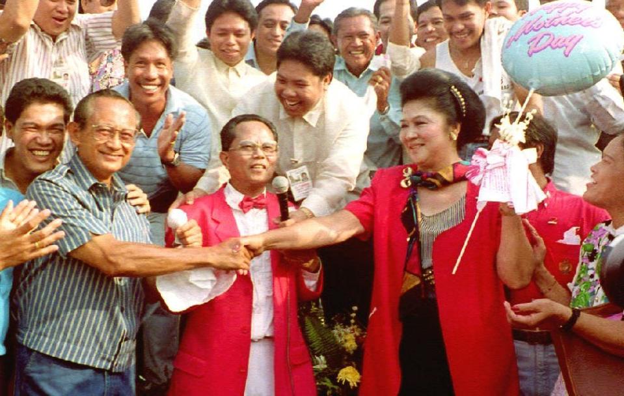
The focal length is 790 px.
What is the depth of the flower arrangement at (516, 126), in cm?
340.8
